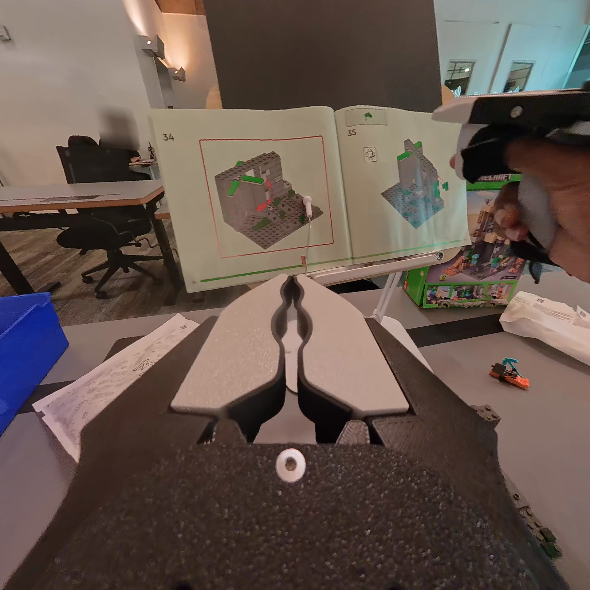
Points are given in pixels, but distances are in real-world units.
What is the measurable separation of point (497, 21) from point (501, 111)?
19.259 feet

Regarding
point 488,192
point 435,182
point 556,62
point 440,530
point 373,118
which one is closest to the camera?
point 440,530

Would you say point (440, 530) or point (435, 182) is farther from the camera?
point (435, 182)

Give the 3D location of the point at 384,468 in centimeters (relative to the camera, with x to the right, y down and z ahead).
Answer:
(1.8, 3.4, 4.9)

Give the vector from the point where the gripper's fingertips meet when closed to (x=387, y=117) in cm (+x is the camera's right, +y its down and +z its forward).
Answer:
(11.0, -20.0, 14.8)

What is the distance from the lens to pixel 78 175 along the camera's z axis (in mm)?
2216

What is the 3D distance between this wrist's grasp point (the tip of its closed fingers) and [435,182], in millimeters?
298

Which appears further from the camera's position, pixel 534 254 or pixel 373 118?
pixel 373 118

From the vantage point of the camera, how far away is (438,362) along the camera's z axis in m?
0.397

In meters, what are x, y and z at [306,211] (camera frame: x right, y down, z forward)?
(0.013, -0.096, 0.282)

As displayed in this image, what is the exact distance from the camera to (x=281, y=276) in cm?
12.1

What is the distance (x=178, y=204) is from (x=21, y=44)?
497.7cm

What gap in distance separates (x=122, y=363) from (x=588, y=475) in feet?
1.970

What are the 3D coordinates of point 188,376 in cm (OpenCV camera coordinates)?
(-3.1, 2.3, 7.1)

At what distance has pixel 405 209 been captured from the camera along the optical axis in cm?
31.2

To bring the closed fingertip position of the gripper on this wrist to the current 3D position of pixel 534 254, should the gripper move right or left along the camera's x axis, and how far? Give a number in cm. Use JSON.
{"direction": "right", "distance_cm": 19.0}

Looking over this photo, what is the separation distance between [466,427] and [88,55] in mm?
4944

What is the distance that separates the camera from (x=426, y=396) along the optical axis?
0.067 m

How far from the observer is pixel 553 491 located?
0.251 m

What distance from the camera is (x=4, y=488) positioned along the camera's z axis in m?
0.261

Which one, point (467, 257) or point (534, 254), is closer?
point (534, 254)

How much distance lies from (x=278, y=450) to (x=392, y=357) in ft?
0.150

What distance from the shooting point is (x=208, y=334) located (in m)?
0.086

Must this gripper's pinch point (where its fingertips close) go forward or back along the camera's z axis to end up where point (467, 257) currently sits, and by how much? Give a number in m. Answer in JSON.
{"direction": "forward", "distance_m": 0.326}

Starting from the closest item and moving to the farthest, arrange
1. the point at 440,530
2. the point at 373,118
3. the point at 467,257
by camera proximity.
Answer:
1. the point at 440,530
2. the point at 373,118
3. the point at 467,257

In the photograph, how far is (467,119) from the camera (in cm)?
18.3

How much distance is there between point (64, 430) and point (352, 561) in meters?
0.397
